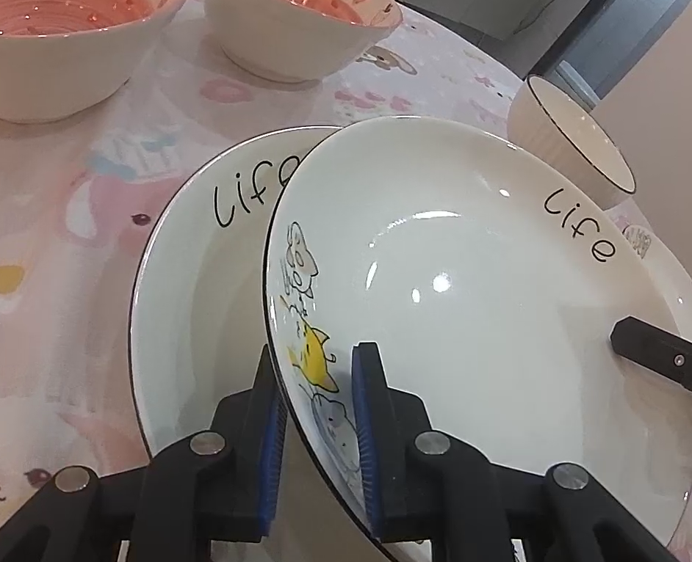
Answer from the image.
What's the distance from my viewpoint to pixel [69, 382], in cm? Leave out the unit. 11.3
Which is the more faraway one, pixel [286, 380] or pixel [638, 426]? pixel [638, 426]
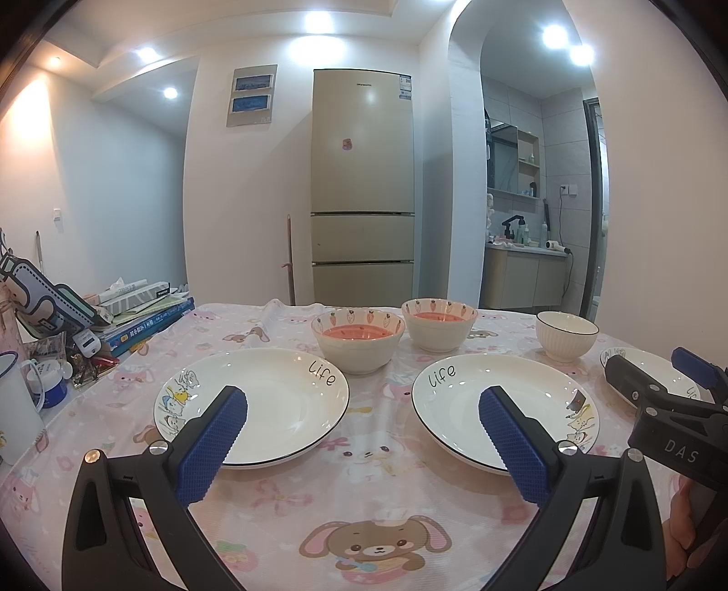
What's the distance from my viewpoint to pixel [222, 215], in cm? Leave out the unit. 163.0
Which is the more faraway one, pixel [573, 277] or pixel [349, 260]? pixel [573, 277]
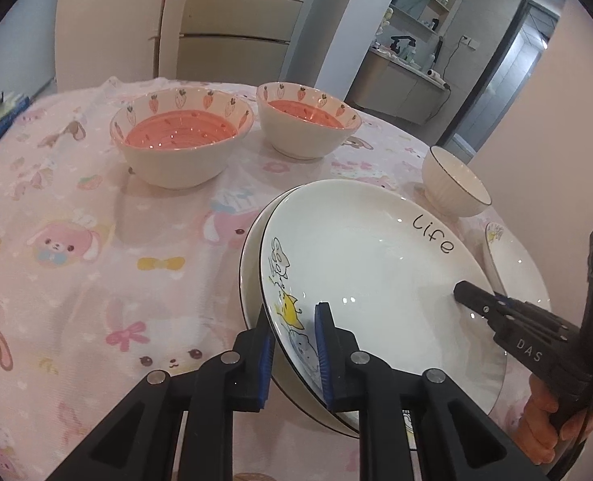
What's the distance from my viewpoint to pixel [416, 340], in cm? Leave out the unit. 16.4
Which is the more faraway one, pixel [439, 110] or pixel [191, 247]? pixel [439, 110]
